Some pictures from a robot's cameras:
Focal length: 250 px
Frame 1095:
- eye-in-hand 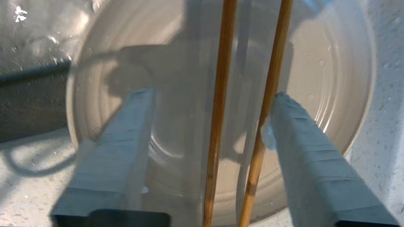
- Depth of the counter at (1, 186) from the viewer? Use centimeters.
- 17.5 centimetres.
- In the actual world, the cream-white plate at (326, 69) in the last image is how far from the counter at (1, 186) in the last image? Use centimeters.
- 25.8 centimetres.
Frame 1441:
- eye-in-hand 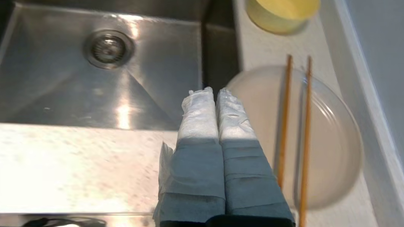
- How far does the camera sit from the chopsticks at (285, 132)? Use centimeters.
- 33.5 centimetres.
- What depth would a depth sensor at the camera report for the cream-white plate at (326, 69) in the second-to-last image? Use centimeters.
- 18.9 centimetres.
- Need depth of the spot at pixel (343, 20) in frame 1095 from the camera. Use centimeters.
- 17.2 centimetres.
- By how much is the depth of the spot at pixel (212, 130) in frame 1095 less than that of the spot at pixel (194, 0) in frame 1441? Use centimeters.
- 41.4 centimetres.
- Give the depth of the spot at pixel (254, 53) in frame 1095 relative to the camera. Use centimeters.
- 17.9 centimetres.
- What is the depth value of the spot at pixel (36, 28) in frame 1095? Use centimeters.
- 15.5 centimetres.
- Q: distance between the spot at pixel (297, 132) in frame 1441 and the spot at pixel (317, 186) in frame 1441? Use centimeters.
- 7.6 centimetres.
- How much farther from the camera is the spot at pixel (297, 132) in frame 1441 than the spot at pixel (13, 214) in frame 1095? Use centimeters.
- 17.1 centimetres.
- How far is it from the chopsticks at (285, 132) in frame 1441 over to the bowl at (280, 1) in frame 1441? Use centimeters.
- 26.4 centimetres.
